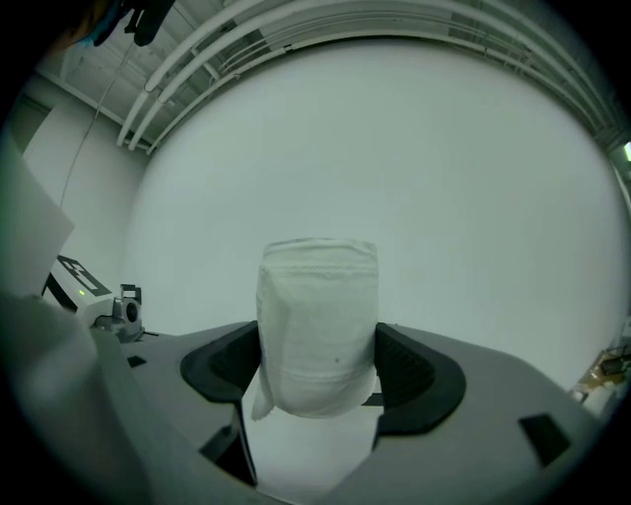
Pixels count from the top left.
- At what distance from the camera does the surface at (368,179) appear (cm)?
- Along the camera's viewing axis, the surface at (368,179) is 27.0 centimetres out.
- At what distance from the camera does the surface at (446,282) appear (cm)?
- Along the camera's viewing axis, the surface at (446,282) is 20.0 centimetres out.
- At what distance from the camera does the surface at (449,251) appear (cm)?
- Along the camera's viewing axis, the surface at (449,251) is 20.6 centimetres out.
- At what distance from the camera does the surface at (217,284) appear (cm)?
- Along the camera's viewing axis, the surface at (217,284) is 33.2 centimetres out.
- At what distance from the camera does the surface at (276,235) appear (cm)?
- Along the camera's viewing axis, the surface at (276,235) is 30.4 centimetres out.
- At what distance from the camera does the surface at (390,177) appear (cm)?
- Along the camera's viewing axis, the surface at (390,177) is 25.8 centimetres out.
